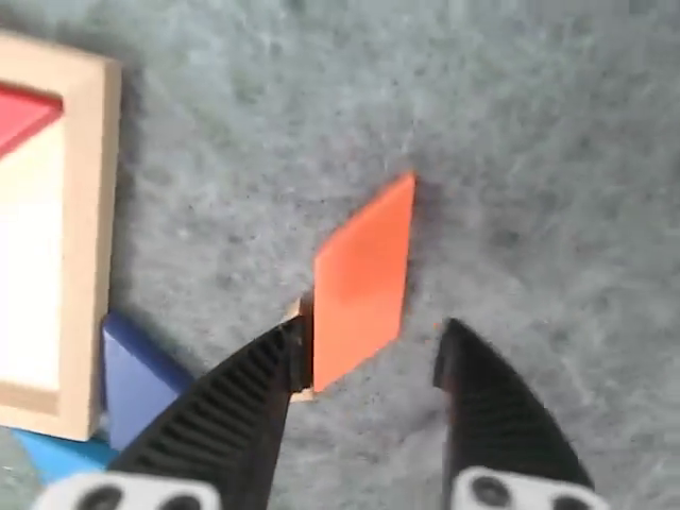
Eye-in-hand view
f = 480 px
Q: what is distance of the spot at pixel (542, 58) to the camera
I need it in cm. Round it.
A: 12 centimeters or so.
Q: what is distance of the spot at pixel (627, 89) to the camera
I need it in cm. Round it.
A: 12 centimeters or so.
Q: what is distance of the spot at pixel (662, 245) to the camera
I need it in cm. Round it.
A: 14 centimeters or so.
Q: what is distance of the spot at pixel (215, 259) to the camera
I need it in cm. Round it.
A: 14 centimeters or so.
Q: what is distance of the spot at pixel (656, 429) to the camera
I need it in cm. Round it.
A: 17 centimeters or so.
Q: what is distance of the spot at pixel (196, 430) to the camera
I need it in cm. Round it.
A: 9 centimeters or so.
